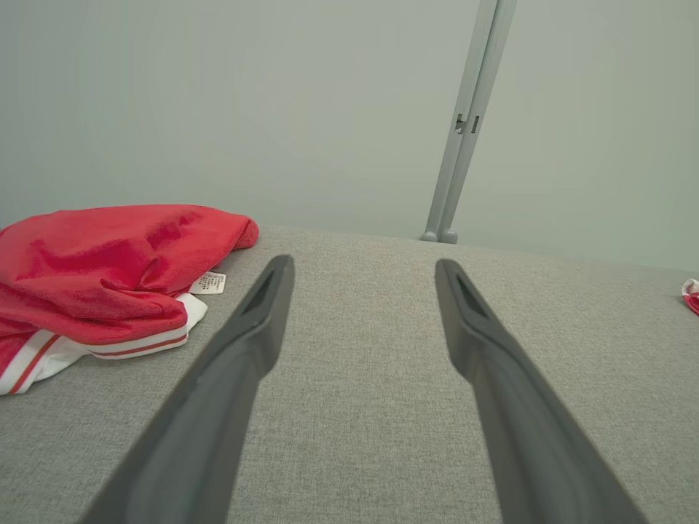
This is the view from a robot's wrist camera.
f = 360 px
How far away from the viewer does pixel <531, 290> sit? Write numbers in words. Three hundred eighty-four millimetres.
please estimate depth for pixel <671, 201>
Write numbers in words. Eight hundred six millimetres.
Find the depth of pixel <607, 232>. Write numbers in words. Eight hundred forty millimetres.
Please identify which of pixel <400, 78> and pixel <270, 215> is nearest the camera. Pixel <400, 78>.
